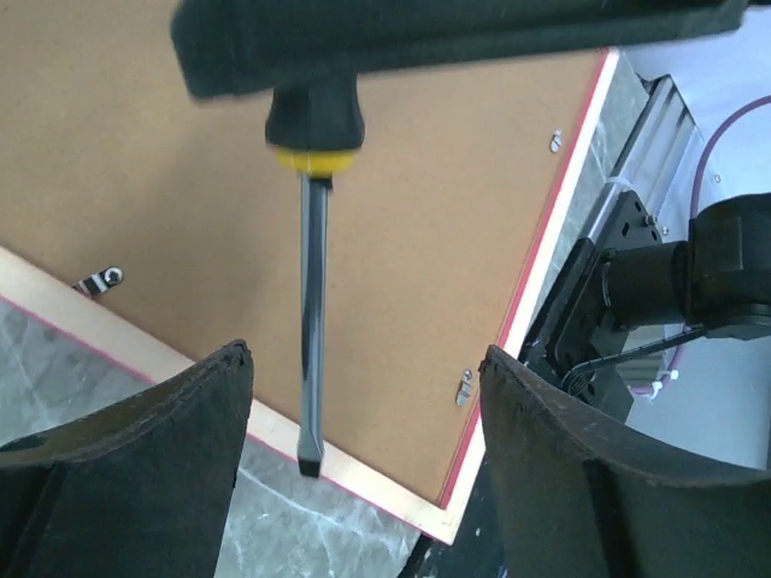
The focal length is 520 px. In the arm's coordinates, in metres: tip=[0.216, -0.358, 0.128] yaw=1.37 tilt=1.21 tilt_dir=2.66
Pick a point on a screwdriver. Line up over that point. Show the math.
Screwdriver: pixel (316, 123)
Where the gripper would land: (235, 371)
Offset right in the picture ≈ -0.042 m, after correcting for the viewing angle (in raw pixels, the point is right of the landing spot)
Offset up in the picture ≈ 0.037 m
Picture right, in the arm's axes = (cos(yaw), sin(yaw)) = (cos(1.37), sin(1.37)) = (0.199, 0.980)
Picture up, in the arm's axes = (-sin(yaw), cos(yaw)) = (-0.980, 0.199)
Move = offset right × picture right + offset up × picture up = -0.042 × (0.199, 0.980) + 0.037 × (-0.980, 0.199) = (-0.045, -0.034) m
Target = tip + move = (0.216, -0.358) + (-0.045, -0.034) = (0.171, -0.392) m
Distance to move = √((-0.045)² + (-0.034)²) = 0.056 m
Lined up before the move (within 0.02 m)? 0.056 ≥ 0.02, so no
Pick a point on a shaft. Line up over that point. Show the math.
Shaft: pixel (316, 187)
Where the gripper would land: (235, 371)
Offset right in the picture ≈ -0.036 m, after correcting for the viewing angle (in raw pixels, the point is right of the landing spot)
Offset up in the picture ≈ 0.029 m
Picture right, in the arm's axes = (cos(yaw), sin(yaw)) = (cos(1.37), sin(1.37)) = (0.199, 0.980)
Picture up, in the arm's axes = (-sin(yaw), cos(yaw)) = (-0.980, 0.199)
Move = offset right × picture right + offset up × picture up = -0.036 × (0.199, 0.980) + 0.029 × (-0.980, 0.199) = (-0.036, -0.030) m
Target = tip + move = (0.216, -0.358) + (-0.036, -0.030) = (0.180, -0.388) m
Distance to move = √((-0.036)² + (-0.030)²) = 0.047 m
Lined up before the move (within 0.02 m)? 0.047 ≥ 0.02, so no
